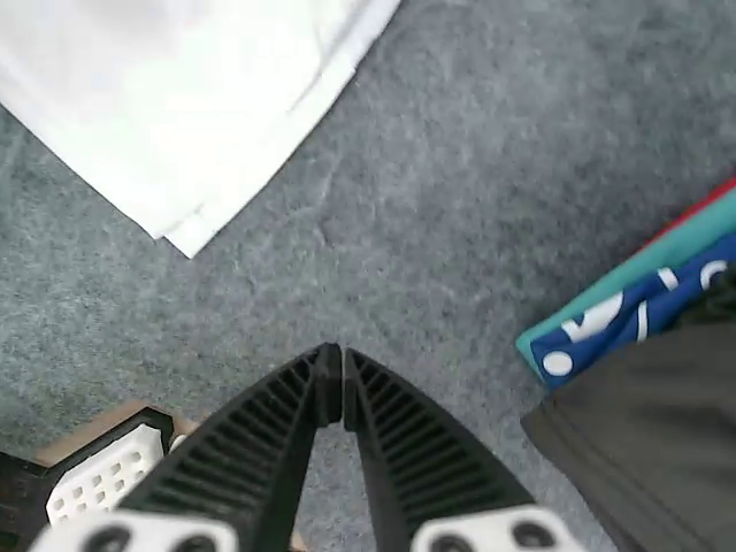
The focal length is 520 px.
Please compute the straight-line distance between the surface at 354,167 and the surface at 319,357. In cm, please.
11.6
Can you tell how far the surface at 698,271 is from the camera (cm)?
21.5
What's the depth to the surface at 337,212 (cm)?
23.0
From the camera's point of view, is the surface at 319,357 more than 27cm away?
no
